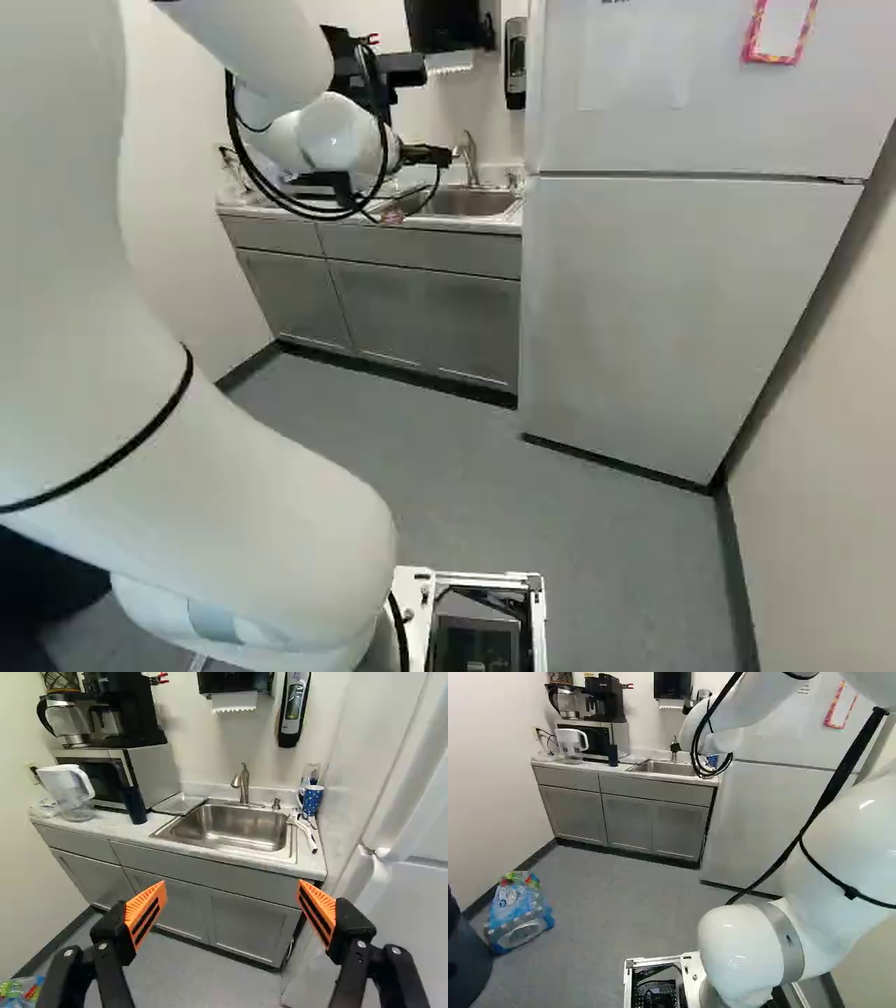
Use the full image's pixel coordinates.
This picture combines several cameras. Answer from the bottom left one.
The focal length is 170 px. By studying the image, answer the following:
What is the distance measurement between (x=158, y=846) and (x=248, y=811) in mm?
518

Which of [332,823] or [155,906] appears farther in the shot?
[332,823]

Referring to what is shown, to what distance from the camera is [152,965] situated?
100.7 centimetres

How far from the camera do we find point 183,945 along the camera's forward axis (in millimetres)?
1104

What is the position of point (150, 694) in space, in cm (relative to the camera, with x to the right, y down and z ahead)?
(-40.8, -78.4, 83.8)

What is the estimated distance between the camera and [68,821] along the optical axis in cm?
87.1

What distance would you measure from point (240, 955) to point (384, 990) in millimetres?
1129

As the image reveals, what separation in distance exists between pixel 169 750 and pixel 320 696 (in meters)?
0.834

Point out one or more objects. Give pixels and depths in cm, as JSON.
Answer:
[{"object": "tall dark cup", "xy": [133, 805], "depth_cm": 79.4}, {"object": "coffee maker", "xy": [123, 708], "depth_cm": 76.5}, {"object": "fridge", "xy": [402, 910], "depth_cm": 34.5}, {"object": "blue spotted cup", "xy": [312, 799], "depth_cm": 82.3}, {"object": "wall dispenser", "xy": [293, 708], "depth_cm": 70.9}, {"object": "counter", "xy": [105, 830], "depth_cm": 79.4}]

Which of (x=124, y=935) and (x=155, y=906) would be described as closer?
(x=124, y=935)

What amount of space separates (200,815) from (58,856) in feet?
3.079

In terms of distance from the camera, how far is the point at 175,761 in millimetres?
1095

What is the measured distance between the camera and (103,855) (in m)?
0.860

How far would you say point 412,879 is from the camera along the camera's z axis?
1.017 feet

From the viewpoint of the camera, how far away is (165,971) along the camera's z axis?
3.208ft

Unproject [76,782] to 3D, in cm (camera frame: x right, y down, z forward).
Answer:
(-70.4, -29.8, 75.2)

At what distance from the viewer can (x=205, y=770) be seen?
1.067m

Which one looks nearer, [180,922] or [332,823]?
[332,823]
